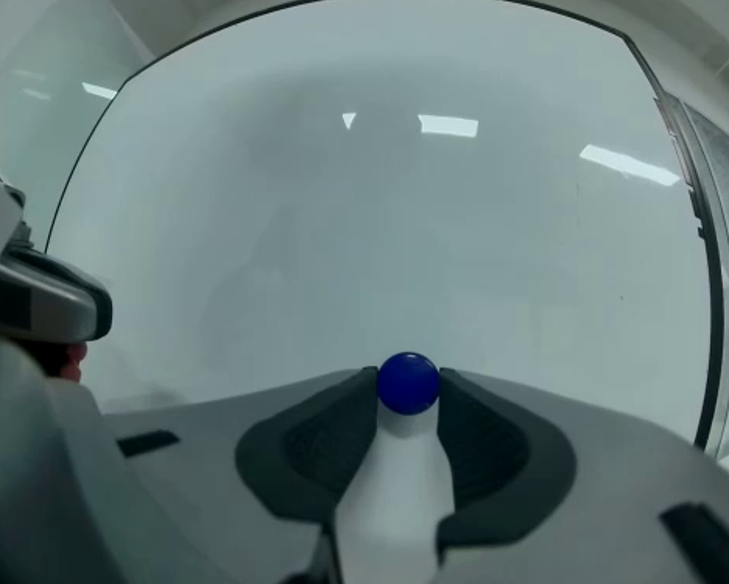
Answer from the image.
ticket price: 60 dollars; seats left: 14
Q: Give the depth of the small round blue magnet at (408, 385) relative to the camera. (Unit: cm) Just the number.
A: 11.4
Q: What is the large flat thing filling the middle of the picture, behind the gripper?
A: A whiteboard
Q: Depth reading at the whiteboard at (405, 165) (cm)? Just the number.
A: 13.8
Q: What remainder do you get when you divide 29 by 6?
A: Dividing 29 by 6 leaves a remainder of 5.
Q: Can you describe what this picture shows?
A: A gripper holds a round blue object in front of a large, blank, glossy white board that reflects the ceiling lights.
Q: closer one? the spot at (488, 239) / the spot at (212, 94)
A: spot at (488, 239)
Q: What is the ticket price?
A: 60 dollars
